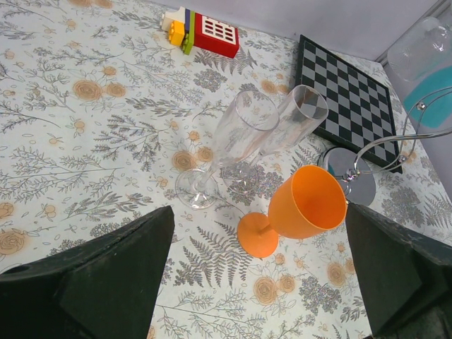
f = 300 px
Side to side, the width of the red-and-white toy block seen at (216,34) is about nine centimetres.
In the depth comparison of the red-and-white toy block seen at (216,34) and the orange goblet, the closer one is the orange goblet.
